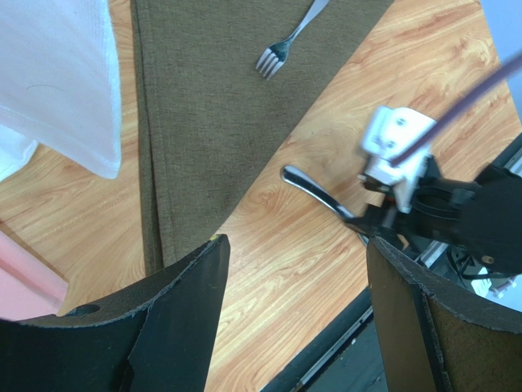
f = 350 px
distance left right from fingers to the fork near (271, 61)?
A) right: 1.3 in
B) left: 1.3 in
B
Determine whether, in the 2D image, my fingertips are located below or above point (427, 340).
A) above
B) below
A
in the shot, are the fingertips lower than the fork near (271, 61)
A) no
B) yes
B
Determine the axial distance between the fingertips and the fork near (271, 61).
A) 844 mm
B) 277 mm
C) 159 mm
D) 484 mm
B
